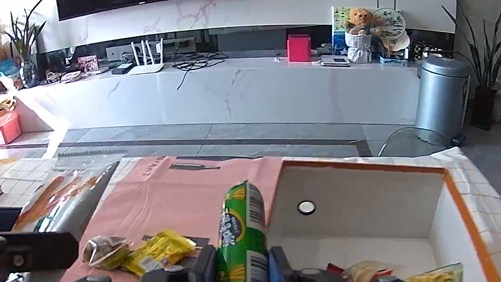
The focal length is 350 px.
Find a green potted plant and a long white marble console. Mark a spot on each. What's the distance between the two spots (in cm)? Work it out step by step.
Green potted plant: pixel (487, 58), depth ≈ 156.0 cm
Long white marble console: pixel (242, 90), depth ≈ 183.0 cm
Difference across the image ≈ 139.5 cm
Depth difference = 183.0 - 156.0 = 27.0 cm
Total distance = sqrt(difference across the image^2 + depth difference^2) = sqrt(139.5^2 + 27.0^2) = 142.1 cm
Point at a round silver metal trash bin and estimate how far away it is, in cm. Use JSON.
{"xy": [445, 77], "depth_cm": 140.7}
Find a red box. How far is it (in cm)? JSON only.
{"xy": [299, 43], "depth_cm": 181.5}
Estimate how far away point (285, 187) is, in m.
0.452
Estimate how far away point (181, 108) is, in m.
1.923
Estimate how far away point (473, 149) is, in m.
1.500
